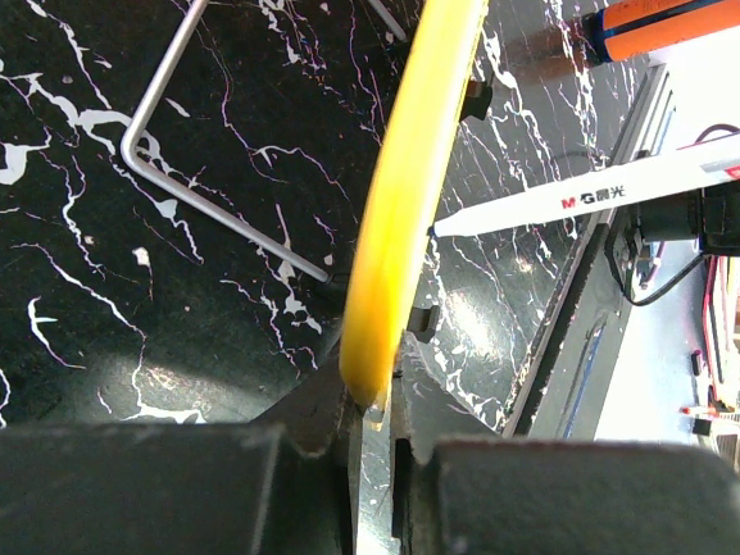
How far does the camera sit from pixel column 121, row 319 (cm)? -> 17.8
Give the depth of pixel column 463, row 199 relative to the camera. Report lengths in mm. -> 336
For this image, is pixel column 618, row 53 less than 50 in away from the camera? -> Yes.
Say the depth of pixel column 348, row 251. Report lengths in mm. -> 258
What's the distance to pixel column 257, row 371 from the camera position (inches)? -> 8.6
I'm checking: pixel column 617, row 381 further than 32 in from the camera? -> No.
